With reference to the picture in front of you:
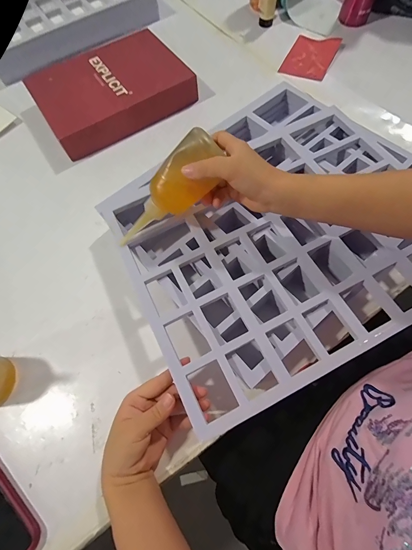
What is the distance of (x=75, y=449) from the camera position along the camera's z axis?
1.140 feet

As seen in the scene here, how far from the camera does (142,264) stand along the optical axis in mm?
386

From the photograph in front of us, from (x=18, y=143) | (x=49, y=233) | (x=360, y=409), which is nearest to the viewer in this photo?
(x=360, y=409)

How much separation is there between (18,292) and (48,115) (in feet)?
1.132

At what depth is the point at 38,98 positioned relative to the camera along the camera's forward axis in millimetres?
555

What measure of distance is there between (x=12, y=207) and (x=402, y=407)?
67.8 centimetres

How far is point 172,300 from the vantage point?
0.360 metres

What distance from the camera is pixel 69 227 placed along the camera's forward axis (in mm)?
538

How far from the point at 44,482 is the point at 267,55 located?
0.905m

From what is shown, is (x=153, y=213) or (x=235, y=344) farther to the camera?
(x=153, y=213)

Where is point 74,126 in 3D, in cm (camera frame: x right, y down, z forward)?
(-24.7, -27.8, 52.4)

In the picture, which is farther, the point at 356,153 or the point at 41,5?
the point at 41,5

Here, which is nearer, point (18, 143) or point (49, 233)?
point (49, 233)

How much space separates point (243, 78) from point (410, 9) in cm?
43.7

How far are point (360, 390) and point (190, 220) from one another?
0.319 metres

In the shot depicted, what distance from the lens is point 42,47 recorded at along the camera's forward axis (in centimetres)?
66.9

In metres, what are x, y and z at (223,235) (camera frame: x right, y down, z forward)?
(0.025, -0.056, 0.397)

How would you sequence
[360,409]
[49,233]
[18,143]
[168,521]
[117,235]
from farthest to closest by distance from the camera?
1. [18,143]
2. [49,233]
3. [117,235]
4. [360,409]
5. [168,521]

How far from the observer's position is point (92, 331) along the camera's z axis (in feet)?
1.358

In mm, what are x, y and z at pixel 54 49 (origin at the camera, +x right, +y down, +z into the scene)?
(-371, -550, 682)

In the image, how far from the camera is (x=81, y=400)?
1.225ft

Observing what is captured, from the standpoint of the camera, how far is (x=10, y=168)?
0.562 meters

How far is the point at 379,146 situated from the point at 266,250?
240 millimetres
